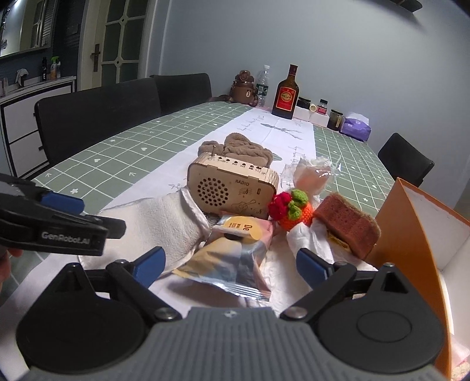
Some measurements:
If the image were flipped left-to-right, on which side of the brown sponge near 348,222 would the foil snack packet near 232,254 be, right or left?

right

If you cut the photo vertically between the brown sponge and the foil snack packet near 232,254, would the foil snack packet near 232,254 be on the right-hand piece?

no

